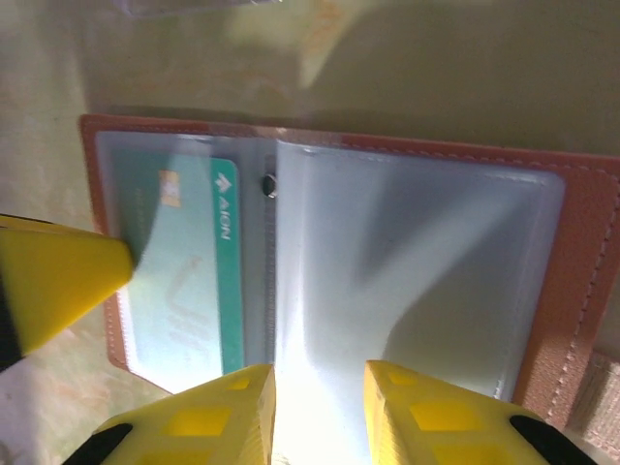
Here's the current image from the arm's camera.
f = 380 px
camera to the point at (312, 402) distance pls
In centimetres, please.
11 centimetres
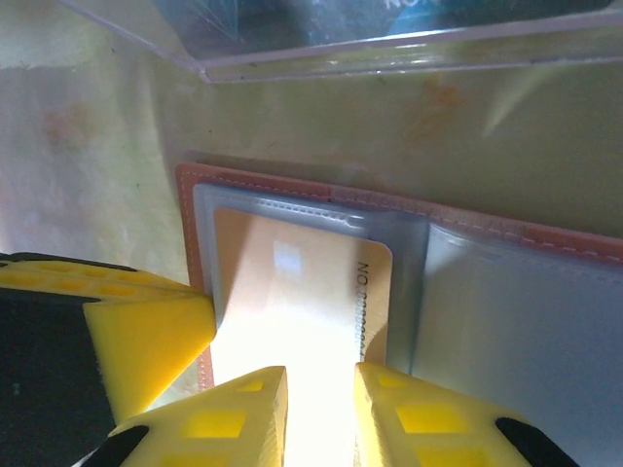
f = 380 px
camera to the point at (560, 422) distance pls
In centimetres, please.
8 centimetres
